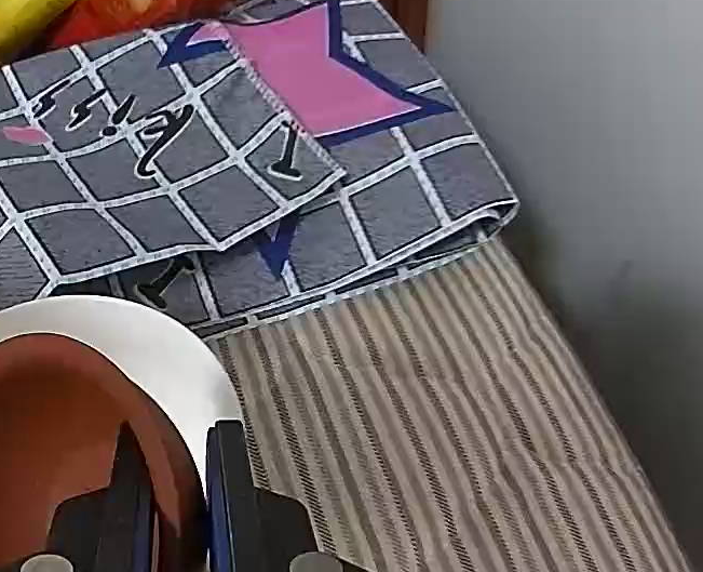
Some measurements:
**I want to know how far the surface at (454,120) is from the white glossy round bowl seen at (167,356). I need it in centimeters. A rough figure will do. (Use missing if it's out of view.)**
Around 19 cm.

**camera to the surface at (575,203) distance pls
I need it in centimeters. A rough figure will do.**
Approximately 47 cm.

